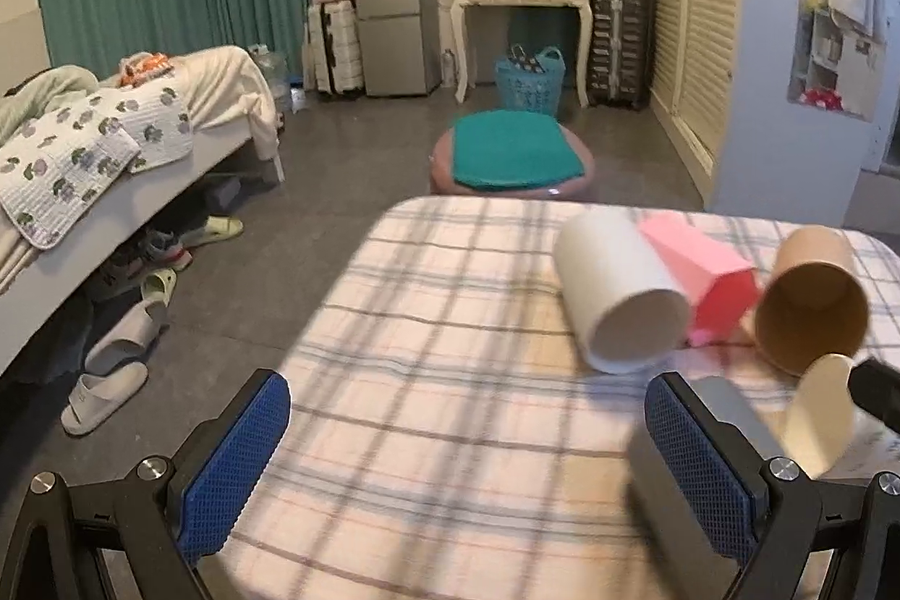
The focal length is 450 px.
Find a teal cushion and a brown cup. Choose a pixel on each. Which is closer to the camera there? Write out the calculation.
Teal cushion: at (500, 147), depth: about 68.7 cm
Brown cup: at (813, 307), depth: about 27.9 cm
Comparison: 27.9 < 68.7
Closer to the camera: brown cup
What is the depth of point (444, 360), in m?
0.287
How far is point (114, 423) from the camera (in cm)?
74.7
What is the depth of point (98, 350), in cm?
82.6
